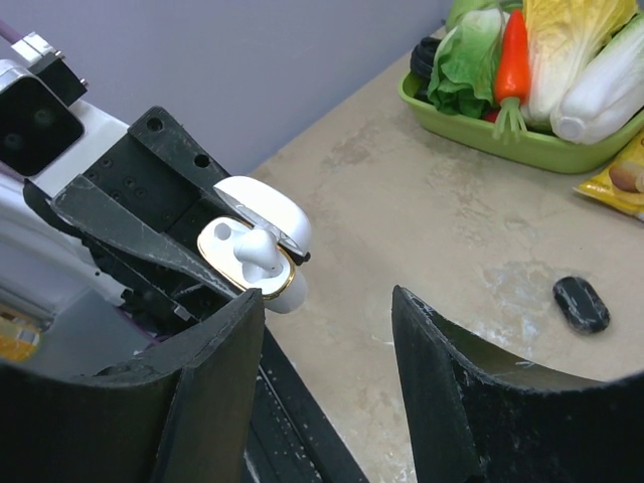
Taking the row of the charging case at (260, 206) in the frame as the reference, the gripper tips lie below it.
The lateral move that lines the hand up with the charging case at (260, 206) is 26 millimeters left.
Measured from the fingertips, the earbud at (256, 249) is 31 millimeters away.
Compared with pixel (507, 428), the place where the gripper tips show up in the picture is higher.
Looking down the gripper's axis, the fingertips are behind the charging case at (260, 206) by 31 millimeters.
